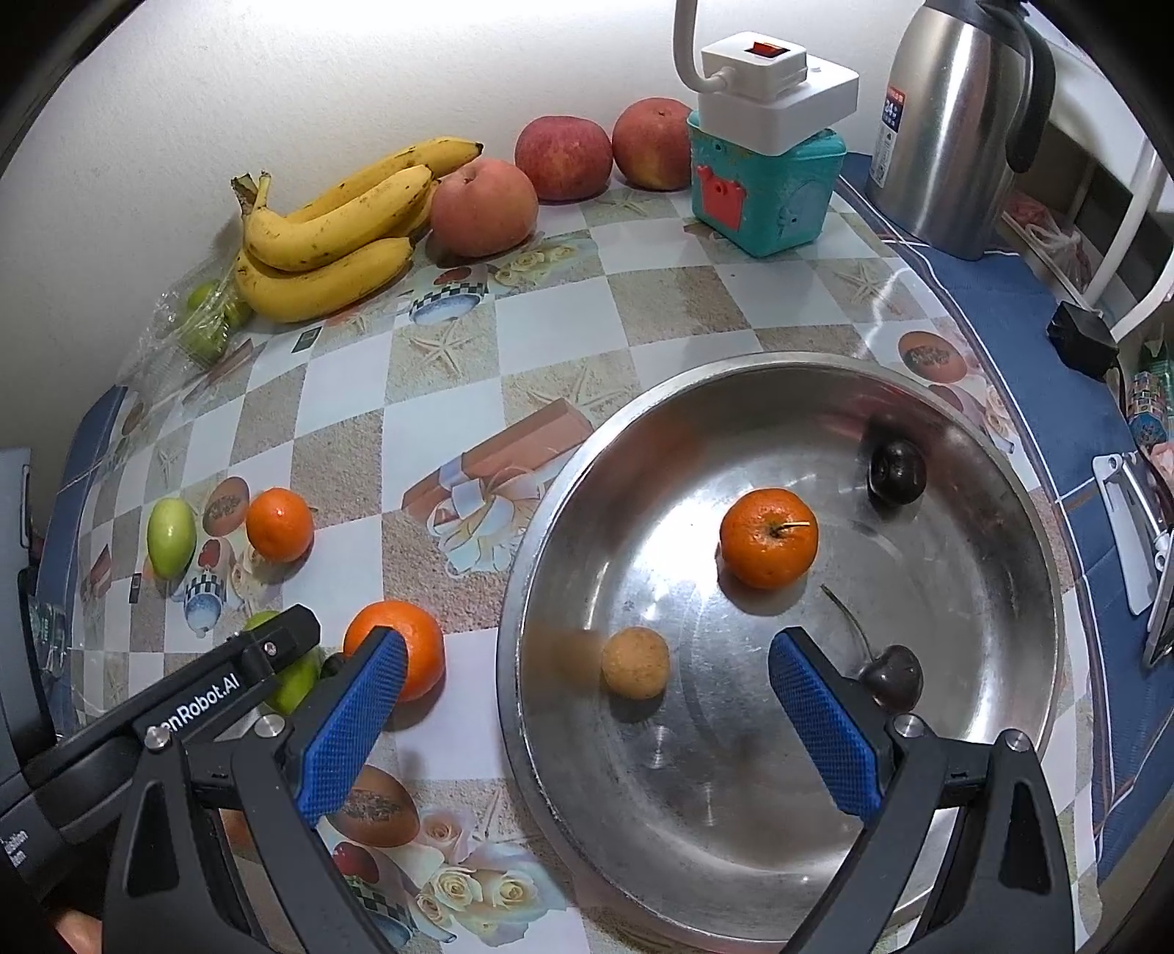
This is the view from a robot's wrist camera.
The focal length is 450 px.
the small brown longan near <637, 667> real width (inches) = 0.9
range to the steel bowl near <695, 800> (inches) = 5.4
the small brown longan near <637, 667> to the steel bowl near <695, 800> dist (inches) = 2.4
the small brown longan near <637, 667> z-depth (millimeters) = 140
